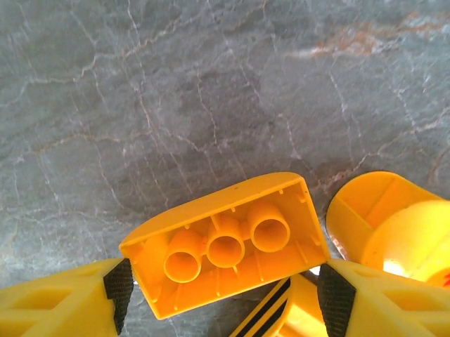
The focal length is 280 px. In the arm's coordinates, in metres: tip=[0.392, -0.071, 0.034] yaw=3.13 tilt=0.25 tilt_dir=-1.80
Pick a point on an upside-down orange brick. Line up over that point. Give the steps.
Upside-down orange brick: pixel (225, 242)
Spot straight below the gripper: (225, 271)
Offset right in the image ≈ 0.001 m
Offset up in the image ≈ 0.007 m
Image right, in the arm's axes = (cos(yaw), sin(yaw)) = (cos(3.13), sin(3.13)) = (-1.000, 0.012)
Image up, in the arm's axes = (-sin(yaw), cos(yaw)) = (-0.012, -1.000)
Move = offset right × image right + offset up × image up = 0.001 × (-1.000, 0.012) + 0.007 × (-0.012, -1.000) = (-0.001, -0.007) m
New position = tip + move = (0.392, -0.071) + (-0.001, -0.007) = (0.391, -0.078) m
Length of the move = √((-0.001)² + (-0.007)²) = 0.007 m
Lined up to begin with (within 0.02 m)? 0.007 < 0.02, so yes
